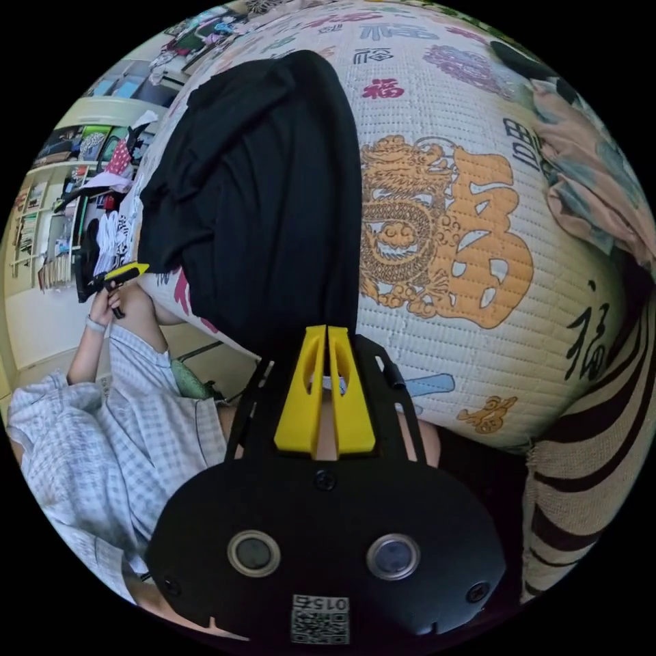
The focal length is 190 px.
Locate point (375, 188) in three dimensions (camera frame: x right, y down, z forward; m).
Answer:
(0.040, -0.128, 0.138)

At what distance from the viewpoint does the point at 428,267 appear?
0.140m

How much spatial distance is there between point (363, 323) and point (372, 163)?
0.152 meters

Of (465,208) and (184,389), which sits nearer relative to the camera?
(465,208)

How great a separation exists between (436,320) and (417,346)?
0.091 feet

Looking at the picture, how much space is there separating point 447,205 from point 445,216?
0.011m

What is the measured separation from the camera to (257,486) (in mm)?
42

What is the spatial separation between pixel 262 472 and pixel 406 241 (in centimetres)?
17.2

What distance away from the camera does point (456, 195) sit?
0.114 meters

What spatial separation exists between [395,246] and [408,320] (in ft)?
0.208

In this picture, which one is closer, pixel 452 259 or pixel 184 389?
pixel 452 259

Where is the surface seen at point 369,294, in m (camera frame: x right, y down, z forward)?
(0.034, -0.035, 0.165)

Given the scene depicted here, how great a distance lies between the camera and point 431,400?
0.532ft

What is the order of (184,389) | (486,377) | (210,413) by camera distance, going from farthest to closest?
(184,389)
(210,413)
(486,377)

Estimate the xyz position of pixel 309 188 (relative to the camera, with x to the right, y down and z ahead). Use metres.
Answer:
(-0.019, -0.134, 0.147)

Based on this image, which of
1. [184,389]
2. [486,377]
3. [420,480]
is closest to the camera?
[420,480]

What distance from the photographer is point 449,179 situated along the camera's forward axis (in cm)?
11.1

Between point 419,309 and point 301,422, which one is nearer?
point 301,422

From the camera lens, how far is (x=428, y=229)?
0.132 meters

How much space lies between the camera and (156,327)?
0.445 meters

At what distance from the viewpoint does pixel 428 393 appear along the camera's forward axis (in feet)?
0.529

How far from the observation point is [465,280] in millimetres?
131

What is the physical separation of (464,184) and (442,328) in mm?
129
